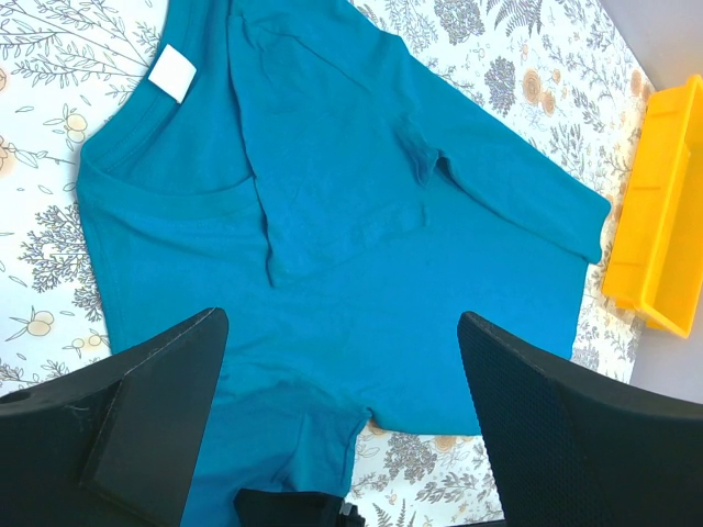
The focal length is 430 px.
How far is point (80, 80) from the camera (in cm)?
24.5
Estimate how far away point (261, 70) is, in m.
0.304
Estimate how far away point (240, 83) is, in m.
0.293
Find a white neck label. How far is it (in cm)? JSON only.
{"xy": [173, 75], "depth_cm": 26.8}
